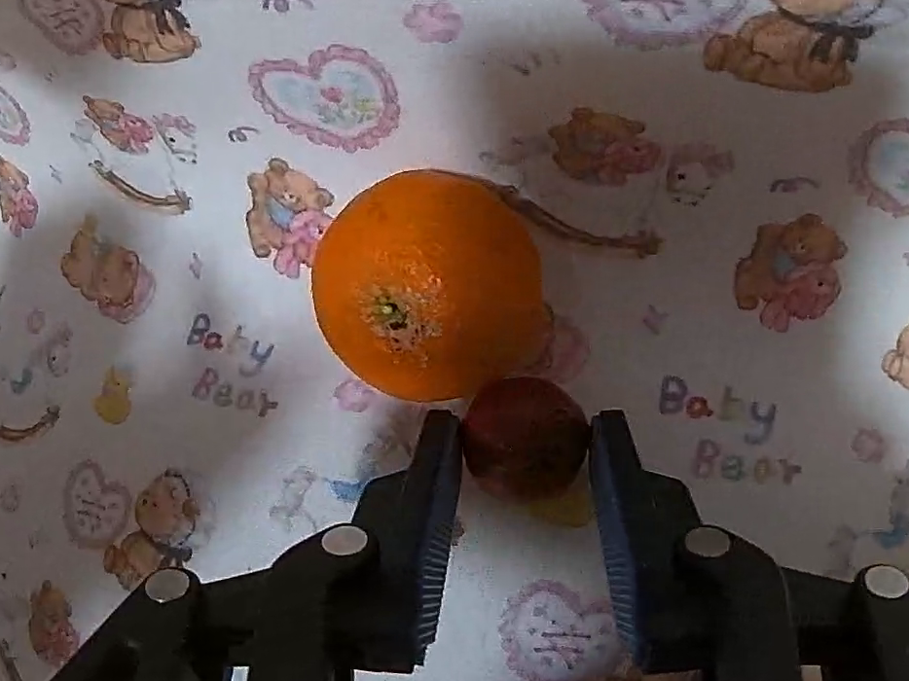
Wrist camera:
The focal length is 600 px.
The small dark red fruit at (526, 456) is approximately 2.6 centimeters in width.
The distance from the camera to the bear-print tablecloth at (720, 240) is 13.9 centimeters.
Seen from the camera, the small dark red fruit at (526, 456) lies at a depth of 11.3 centimeters.
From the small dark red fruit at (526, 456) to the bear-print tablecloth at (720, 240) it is 6.9 centimeters.
